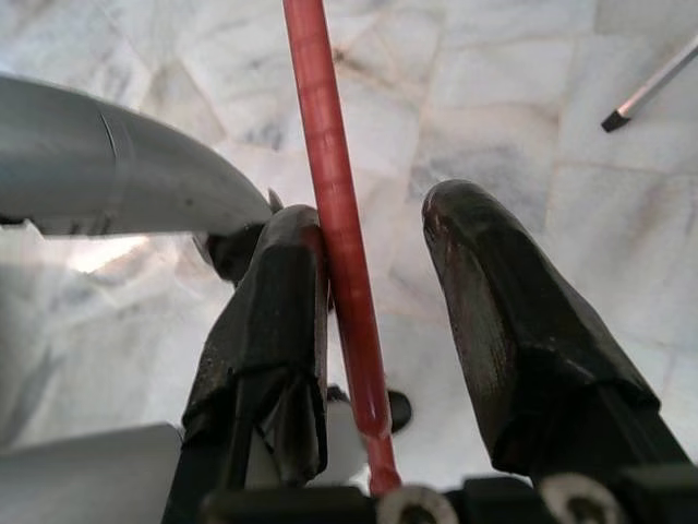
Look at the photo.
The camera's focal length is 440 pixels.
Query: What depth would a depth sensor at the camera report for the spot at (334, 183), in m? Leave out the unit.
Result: 0.089
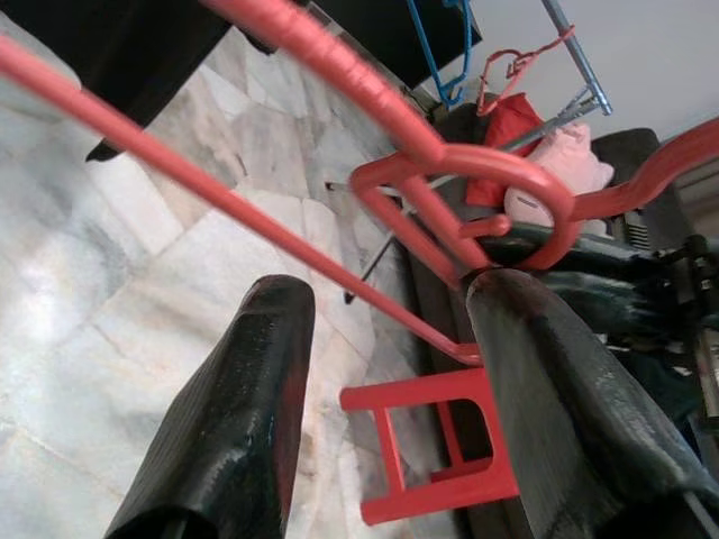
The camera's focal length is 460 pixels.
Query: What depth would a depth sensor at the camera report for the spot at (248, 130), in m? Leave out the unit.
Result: 1.269
